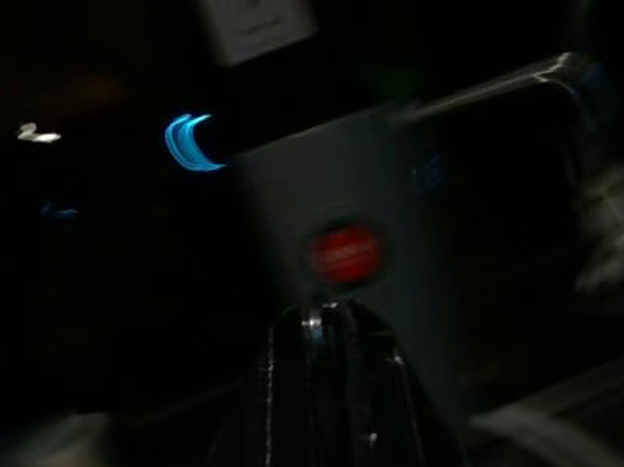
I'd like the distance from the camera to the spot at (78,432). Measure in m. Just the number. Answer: 0.488
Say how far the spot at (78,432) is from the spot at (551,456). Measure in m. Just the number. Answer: 0.391
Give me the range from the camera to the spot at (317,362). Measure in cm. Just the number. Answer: 8.6
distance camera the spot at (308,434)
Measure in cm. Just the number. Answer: 7.3
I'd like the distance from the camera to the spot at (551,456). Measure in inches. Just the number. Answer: 19.3
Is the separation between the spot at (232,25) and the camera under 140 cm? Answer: Yes
